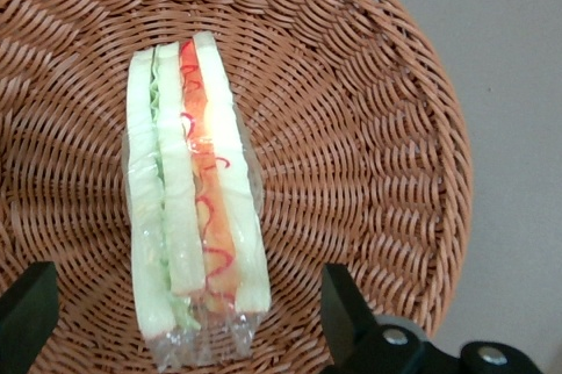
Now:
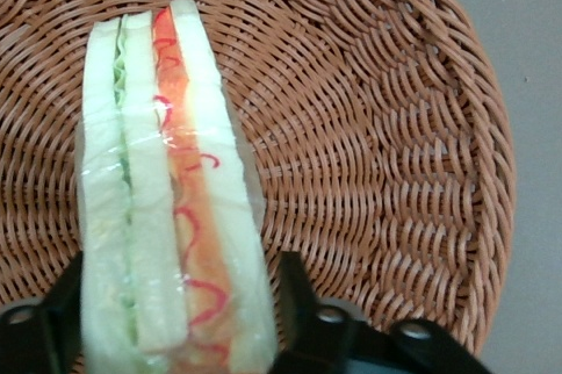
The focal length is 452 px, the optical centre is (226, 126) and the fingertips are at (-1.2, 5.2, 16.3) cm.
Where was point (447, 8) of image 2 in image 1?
[415, 38]
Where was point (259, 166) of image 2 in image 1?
[267, 165]
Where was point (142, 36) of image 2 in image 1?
[171, 64]
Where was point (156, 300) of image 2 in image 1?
[183, 259]
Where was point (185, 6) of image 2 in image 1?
[205, 39]
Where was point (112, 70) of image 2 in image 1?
[148, 92]
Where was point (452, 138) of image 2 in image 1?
[422, 140]
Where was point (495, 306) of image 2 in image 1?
[458, 272]
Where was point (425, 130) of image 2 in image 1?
[401, 134]
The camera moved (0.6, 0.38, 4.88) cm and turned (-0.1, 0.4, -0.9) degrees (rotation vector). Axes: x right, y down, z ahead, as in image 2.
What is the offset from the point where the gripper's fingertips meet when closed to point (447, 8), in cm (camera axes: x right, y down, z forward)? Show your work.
Same point in image 1: (415, 38)
Lens distortion: small
Corrected for the turn = (415, 38) rotated by (0.1, -0.4, 0.9) degrees = (413, 40)
Parallax in x = 413 - 447 = -34 px
Pixels from centre = 413 - 226 = 187 px
Depth = (focal length × move right - pixels from centre × move ahead) / parallax = (452 × 0.6 - 187 × 4.88) / (-34) = (271.2 - 912.56) / (-34) = -641.36 / (-34) = 18.9 cm
Right of the camera = (x - centre x) × depth / focal length = (447 - 226) × 18.9 / 452 = 9.2 cm
Down from the camera = (y - centre y) × depth / focal length = (8 - 126) × 18.9 / 452 = -4.9 cm
From the fingertips = (right, down, depth) - fingertips = (9.2, -4.9, 18.9) - (-1.2, 5.2, 16.3) = (10.4, -10.1, 2.6) cm
Between the fingers? no
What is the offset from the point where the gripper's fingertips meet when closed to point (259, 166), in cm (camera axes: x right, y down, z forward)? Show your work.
Same point in image 1: (267, 165)
Lens distortion: small
Corrected for the turn = (267, 165) rotated by (0.1, -0.4, 0.9) degrees = (263, 165)
Parallax in x = 263 - 259 = 4 px, too small to triangulate
Depth by eye ≈ 22.0 cm
Right of the camera = (x - centre x) × depth / focal length = (259 - 226) × 22.0 / 452 = 1.6 cm
Down from the camera = (y - centre y) × depth / focal length = (166 - 126) × 22.0 / 452 = 1.9 cm
From the fingertips = (right, down, depth) - fingertips = (1.6, 1.9, 22.0) - (-1.2, 5.2, 16.3) = (2.8, -3.3, 5.7) cm
Between the fingers? no
